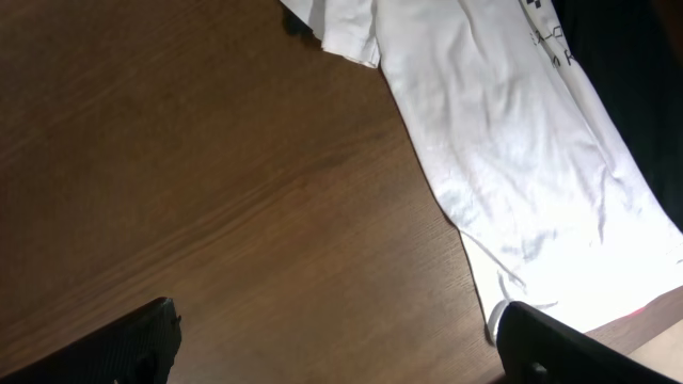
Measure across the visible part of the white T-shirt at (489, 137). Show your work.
Real span ≈ 19.6 cm
Edge pixels: (427, 177), (586, 77)
Span in pixels = √((586 - 427)² + (177 - 77)²) = 188 px
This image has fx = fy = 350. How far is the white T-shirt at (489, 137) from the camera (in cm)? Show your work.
Depth = focal length × real span / span in pixels = 350 × 19.6 / 188 = 36.5 cm
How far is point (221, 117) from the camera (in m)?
0.347
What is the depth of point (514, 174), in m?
0.367
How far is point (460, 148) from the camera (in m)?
0.363
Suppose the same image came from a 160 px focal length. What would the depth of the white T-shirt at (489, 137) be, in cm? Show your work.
Depth = focal length × real span / span in pixels = 160 × 19.6 / 188 = 16.7 cm
